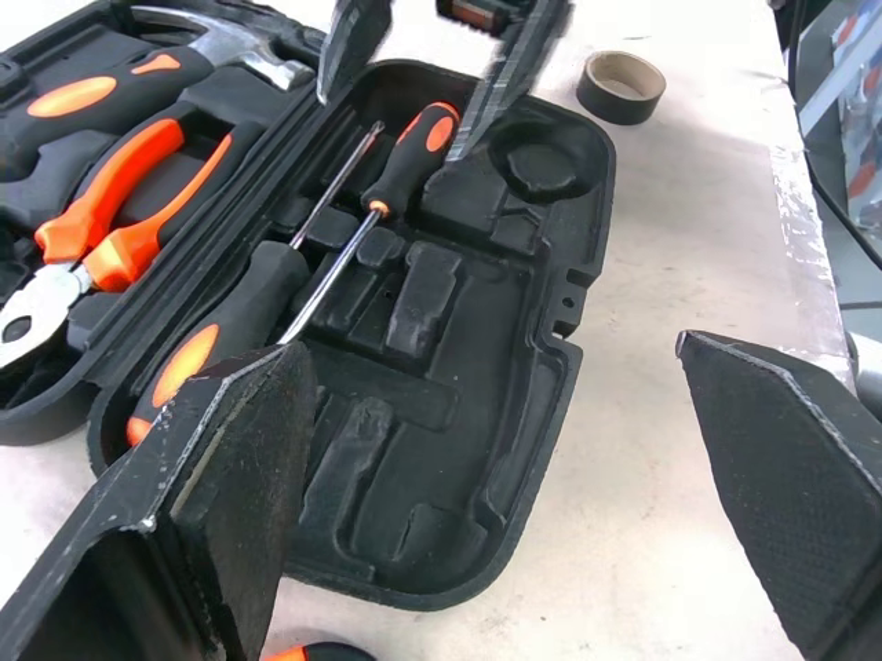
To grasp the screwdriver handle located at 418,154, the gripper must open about 20 millimetres.
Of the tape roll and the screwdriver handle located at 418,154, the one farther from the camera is the tape roll.
